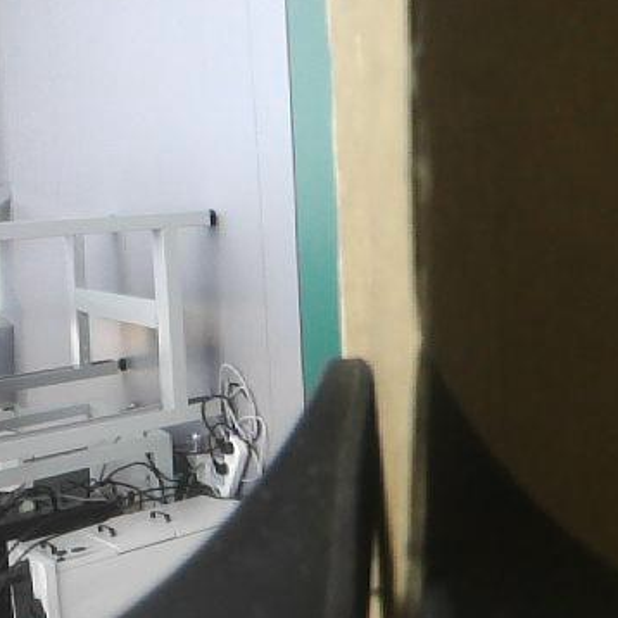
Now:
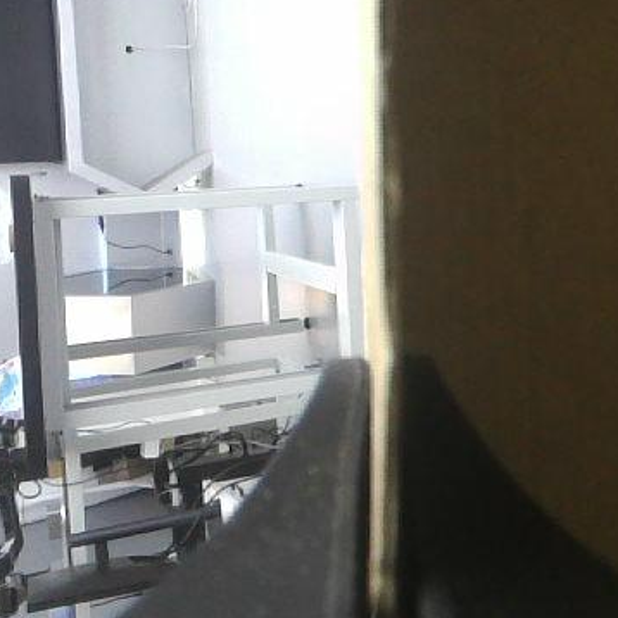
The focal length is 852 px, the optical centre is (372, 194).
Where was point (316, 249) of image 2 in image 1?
[133, 282]
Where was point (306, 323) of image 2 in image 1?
[121, 364]
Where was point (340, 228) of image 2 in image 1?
[162, 258]
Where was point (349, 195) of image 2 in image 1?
[172, 223]
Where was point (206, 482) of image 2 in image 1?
[11, 543]
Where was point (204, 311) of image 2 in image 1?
[1, 359]
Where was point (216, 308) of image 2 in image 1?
[15, 355]
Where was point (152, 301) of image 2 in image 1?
out of view
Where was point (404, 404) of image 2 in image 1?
on the gripper
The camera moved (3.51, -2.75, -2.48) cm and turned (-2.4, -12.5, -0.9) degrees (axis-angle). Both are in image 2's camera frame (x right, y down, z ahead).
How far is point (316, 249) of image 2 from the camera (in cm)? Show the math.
In image 1: (133, 282)
Lens distortion: small
With the camera's turn undone = (133, 282) rotated by (2.4, 12.5, 0.9) degrees = (324, 241)
Parallax in x = 324 - 316 = 8 px, too small to triangulate
Estimated depth ≈ 299.6 cm
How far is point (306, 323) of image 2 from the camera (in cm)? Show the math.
In image 1: (121, 364)
Lens distortion: small
With the camera's turn undone = (121, 364) rotated by (2.4, 12.5, 0.9) degrees = (313, 319)
Parallax in x = 313 - 306 = 7 px, too small to triangulate
Estimated depth ≈ 317.9 cm
